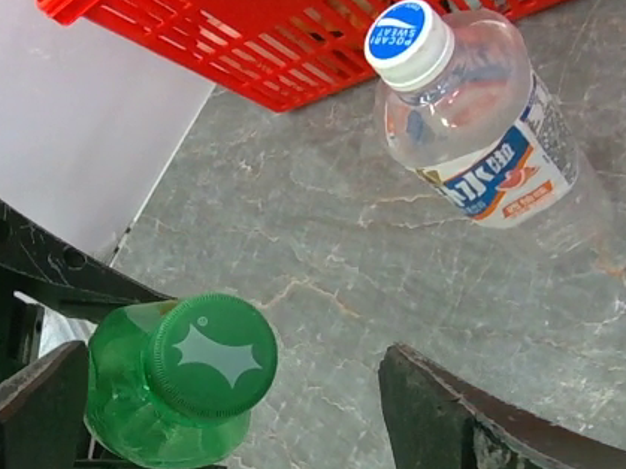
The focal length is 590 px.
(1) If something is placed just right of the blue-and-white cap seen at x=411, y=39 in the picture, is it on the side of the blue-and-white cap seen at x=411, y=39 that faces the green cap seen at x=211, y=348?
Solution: no
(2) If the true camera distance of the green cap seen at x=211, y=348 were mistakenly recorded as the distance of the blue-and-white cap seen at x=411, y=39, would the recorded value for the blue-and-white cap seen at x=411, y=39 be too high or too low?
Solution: too low
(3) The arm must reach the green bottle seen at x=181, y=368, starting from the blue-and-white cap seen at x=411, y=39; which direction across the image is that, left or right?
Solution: left
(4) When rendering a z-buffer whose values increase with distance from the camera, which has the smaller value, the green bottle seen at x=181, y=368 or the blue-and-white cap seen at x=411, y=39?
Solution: the green bottle
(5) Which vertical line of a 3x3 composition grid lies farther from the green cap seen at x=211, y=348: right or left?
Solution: right
